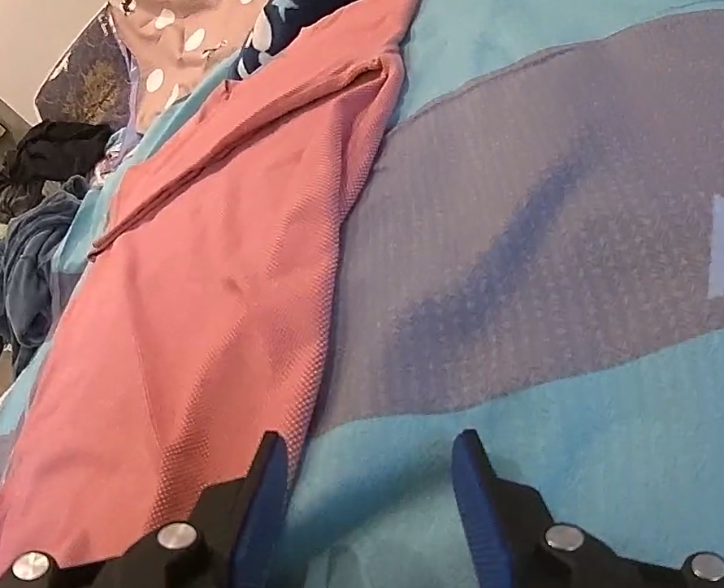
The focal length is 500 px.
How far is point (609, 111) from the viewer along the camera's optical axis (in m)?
0.164

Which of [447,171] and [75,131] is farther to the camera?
[75,131]

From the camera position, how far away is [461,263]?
0.534ft

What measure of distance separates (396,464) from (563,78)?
17.1 centimetres

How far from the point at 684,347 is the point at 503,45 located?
19.6 cm

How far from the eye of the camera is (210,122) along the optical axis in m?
0.455

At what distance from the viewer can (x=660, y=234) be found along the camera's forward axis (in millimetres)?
124

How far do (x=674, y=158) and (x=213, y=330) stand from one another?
0.192m

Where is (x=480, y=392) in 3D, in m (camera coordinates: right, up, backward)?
(0.032, -0.027, -0.131)

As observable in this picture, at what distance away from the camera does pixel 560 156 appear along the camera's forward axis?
0.540 ft

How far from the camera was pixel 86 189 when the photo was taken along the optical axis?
1.168 meters

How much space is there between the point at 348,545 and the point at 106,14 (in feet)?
5.367

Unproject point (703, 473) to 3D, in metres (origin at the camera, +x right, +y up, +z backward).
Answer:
(0.073, -0.038, -0.084)

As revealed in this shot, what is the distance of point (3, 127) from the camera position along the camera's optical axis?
3.086 metres

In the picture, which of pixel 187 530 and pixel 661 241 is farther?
pixel 661 241

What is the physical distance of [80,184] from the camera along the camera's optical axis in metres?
1.169

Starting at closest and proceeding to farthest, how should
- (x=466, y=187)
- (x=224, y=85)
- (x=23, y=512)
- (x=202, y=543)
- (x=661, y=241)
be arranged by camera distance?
(x=202, y=543), (x=661, y=241), (x=466, y=187), (x=23, y=512), (x=224, y=85)

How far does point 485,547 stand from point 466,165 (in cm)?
14.8

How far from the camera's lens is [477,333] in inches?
5.64

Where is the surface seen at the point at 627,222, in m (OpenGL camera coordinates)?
(0.079, 0.022, -0.133)

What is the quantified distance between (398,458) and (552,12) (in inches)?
9.56

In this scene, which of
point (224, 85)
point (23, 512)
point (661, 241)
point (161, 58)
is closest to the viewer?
point (661, 241)

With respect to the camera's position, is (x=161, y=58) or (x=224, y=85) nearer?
(x=224, y=85)
